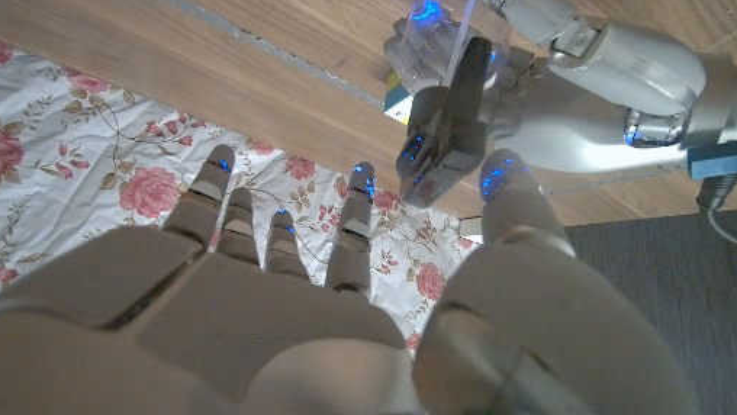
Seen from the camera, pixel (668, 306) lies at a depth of one hundred fifty-eight centimetres.
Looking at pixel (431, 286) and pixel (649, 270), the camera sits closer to pixel (431, 286).
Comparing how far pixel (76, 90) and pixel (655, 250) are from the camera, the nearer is pixel (76, 90).
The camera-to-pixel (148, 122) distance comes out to fifty centimetres.
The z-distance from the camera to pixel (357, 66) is thirty-eight centimetres.
